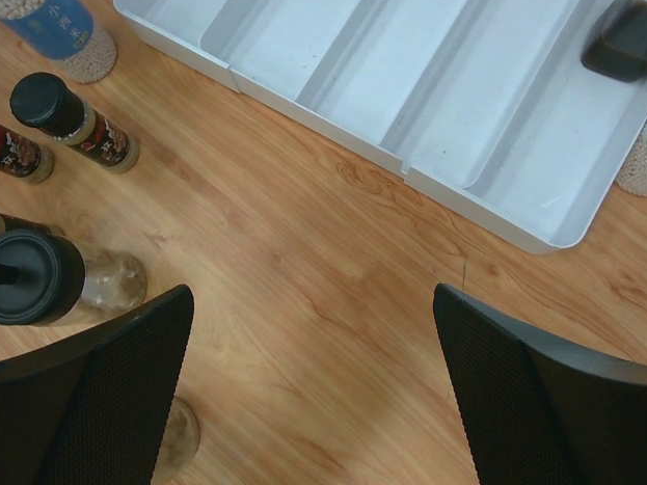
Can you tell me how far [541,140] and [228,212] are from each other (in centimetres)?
28.1

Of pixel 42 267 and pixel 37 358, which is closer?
pixel 37 358

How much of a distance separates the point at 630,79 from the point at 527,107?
0.09 metres

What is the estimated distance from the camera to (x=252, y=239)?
0.35m

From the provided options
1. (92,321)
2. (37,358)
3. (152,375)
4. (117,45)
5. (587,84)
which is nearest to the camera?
(37,358)

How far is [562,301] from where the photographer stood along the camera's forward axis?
32.8cm

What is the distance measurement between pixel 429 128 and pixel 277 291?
0.20 metres

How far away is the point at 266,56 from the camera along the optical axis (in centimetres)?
37.6

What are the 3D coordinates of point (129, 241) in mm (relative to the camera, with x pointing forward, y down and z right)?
(361, -1, -176)

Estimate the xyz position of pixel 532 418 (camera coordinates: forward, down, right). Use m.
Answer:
(0.084, 0.037, 0.044)

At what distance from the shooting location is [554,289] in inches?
13.02

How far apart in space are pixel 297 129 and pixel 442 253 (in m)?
0.17

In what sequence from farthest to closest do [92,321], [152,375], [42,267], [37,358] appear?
[92,321]
[42,267]
[152,375]
[37,358]

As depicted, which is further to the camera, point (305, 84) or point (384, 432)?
point (305, 84)

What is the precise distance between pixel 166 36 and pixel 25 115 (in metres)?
0.14

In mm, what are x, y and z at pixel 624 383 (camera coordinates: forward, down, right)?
(62, 22, 47)

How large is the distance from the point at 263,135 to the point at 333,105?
7.0 centimetres

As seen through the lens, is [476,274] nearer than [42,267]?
No

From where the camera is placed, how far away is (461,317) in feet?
0.41

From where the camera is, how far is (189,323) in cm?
14.5

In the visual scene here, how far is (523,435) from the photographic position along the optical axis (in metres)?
0.09

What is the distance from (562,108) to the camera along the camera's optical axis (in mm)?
353

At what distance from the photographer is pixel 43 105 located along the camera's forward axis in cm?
27.0
